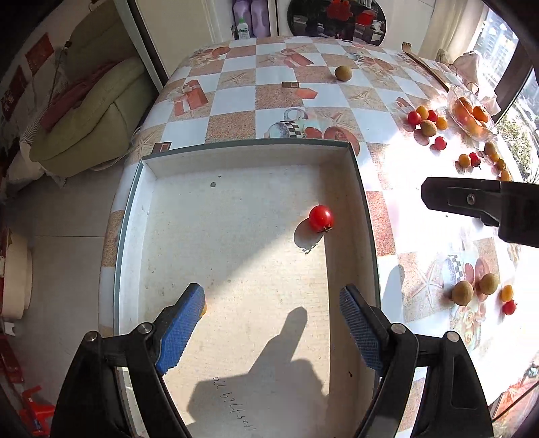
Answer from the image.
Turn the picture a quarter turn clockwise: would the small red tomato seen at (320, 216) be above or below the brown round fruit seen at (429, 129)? Above
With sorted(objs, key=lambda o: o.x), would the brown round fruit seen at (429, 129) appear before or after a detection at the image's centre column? After
